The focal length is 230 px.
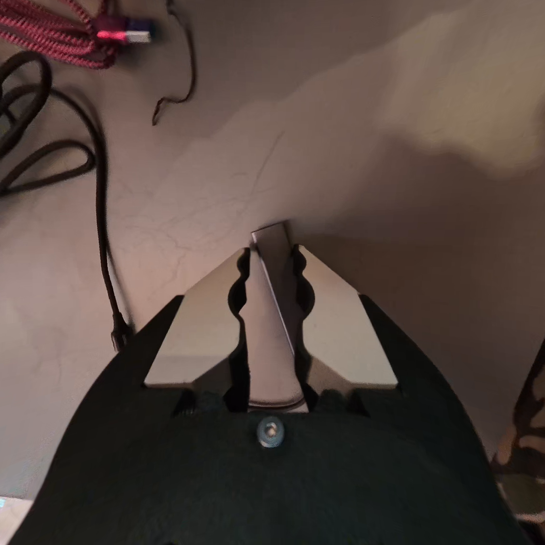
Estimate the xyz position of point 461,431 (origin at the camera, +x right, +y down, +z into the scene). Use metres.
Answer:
(0.043, 0.037, 0.052)

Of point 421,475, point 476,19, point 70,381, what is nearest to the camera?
point 421,475

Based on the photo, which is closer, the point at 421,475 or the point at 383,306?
the point at 421,475

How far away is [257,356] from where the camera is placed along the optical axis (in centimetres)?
18.4

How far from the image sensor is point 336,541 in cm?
3.6

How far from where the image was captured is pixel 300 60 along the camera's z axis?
121 mm

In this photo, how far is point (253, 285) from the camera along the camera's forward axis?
0.543 feet

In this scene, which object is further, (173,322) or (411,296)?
(411,296)

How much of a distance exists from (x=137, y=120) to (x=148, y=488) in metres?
0.176

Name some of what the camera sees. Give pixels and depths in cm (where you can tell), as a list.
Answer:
- pink cable [58,38]
- black cable [102,236]
- counter [383,147]: 12.9 cm
- grey hub [272,283]: 15.3 cm

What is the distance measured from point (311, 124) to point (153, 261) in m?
0.139

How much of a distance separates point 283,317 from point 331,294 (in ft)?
0.238

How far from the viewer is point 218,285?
9.9cm

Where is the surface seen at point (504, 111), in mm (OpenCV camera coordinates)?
(119, -83, 117)

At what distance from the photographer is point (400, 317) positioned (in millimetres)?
159

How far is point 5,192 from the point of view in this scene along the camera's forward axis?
0.514 feet

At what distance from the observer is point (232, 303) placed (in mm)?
94

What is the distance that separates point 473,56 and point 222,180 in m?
0.143
